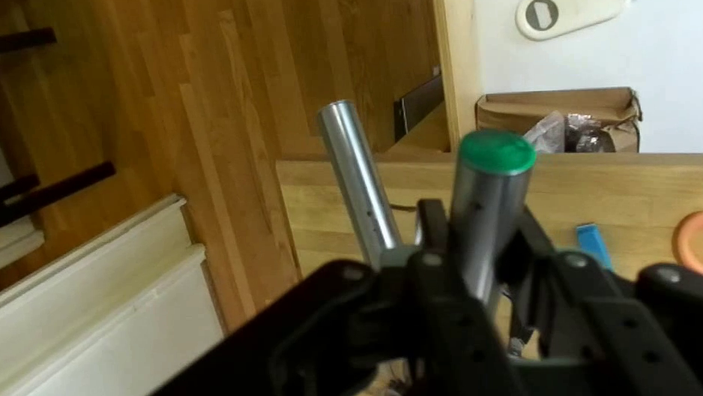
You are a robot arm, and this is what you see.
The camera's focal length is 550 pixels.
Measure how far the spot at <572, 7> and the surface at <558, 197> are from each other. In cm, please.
22 cm
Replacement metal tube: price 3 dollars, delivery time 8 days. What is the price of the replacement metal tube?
3 dollars
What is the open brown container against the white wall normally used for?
It is normally used for storing or carrying things.
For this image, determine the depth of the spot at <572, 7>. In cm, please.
51 cm
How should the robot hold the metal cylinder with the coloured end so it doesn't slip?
Grip it firmly around its side
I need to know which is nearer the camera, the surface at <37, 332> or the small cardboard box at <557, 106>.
the small cardboard box at <557, 106>
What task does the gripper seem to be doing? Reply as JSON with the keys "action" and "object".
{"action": "holding", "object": "metal cylinder with a green end"}
